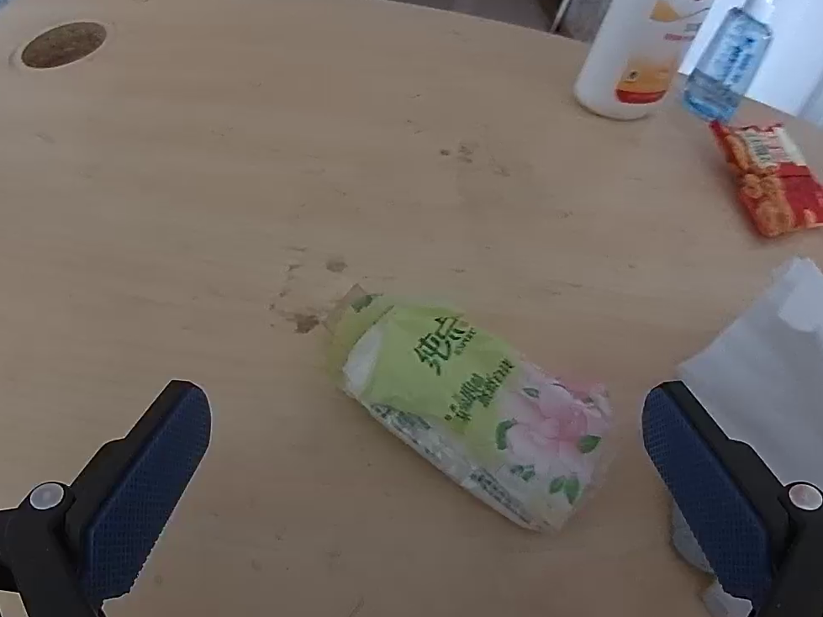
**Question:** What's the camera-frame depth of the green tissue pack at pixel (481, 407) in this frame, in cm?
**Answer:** ~13.2 centimetres

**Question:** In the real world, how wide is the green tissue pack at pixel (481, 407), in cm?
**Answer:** ~4.0 centimetres

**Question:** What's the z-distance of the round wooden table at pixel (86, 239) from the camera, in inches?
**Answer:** ~6.5 inches

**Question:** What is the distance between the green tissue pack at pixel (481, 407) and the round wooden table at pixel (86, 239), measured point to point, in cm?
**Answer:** ~15.2 centimetres

